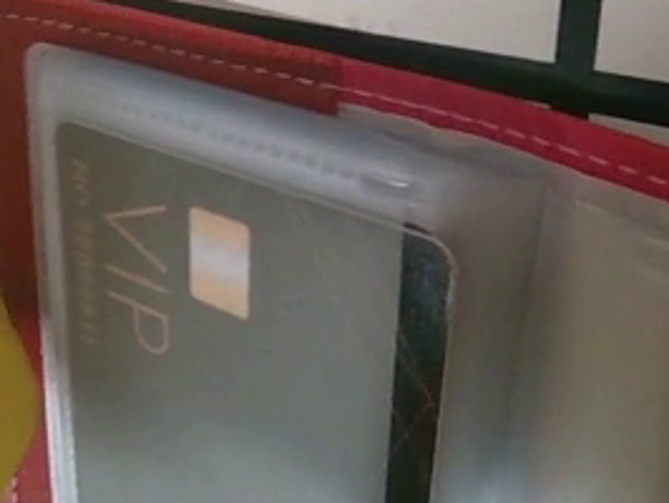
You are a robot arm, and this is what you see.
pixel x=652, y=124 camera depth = 88mm.
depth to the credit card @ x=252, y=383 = 111mm.
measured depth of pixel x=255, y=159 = 100mm.
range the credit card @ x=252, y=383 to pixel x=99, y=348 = 26mm.
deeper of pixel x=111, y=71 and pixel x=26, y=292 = Pixel x=26, y=292.
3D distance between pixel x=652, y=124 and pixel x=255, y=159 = 38mm.
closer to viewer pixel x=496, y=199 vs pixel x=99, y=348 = Pixel x=496, y=199.
